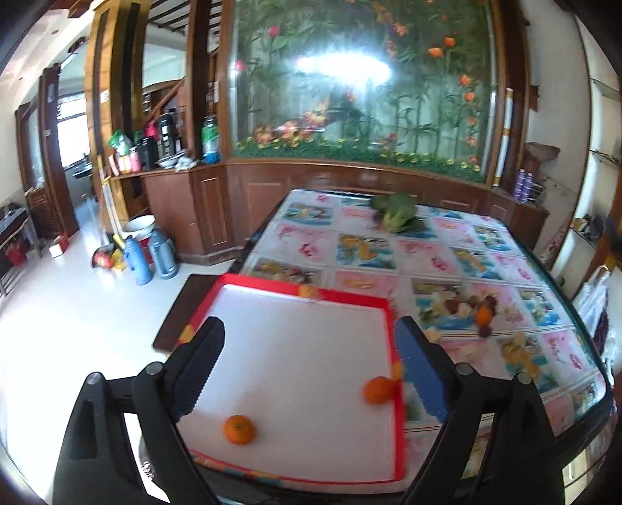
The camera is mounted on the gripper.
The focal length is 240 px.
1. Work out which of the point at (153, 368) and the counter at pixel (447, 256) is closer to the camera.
The point at (153, 368).
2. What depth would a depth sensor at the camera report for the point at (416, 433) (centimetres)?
Around 18.6 cm.
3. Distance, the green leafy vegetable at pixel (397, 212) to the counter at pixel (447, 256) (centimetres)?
Around 16.0 cm.
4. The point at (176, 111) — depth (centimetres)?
Around 129.3 cm.
